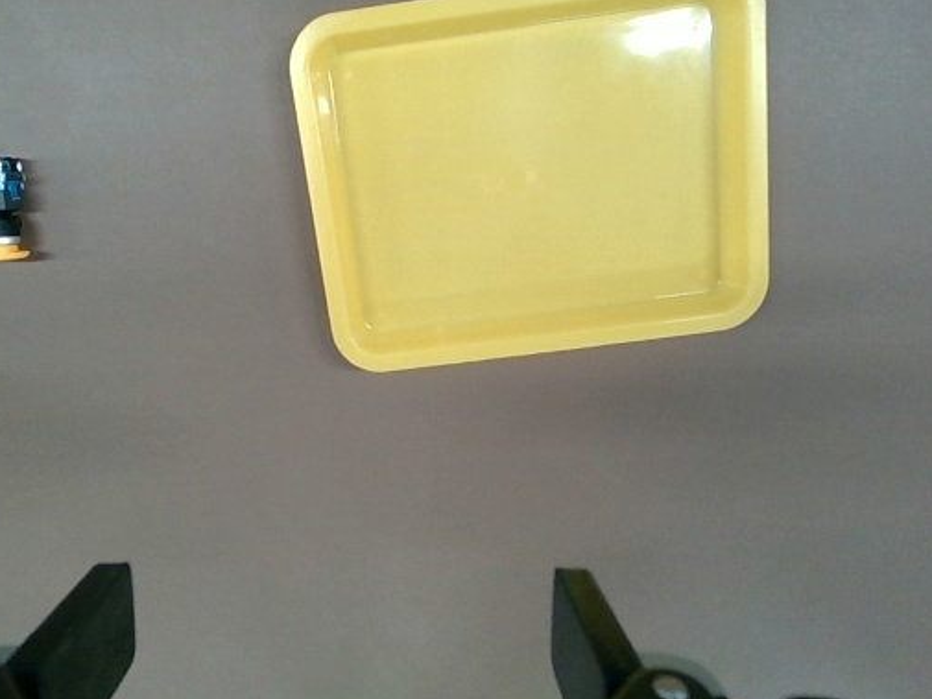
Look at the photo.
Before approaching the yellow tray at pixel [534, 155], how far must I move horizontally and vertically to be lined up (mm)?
118 mm right, then 142 mm up
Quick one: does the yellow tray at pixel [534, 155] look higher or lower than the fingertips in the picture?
Higher
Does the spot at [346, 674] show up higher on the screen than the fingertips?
Nope
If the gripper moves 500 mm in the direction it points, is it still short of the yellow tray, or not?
Nope
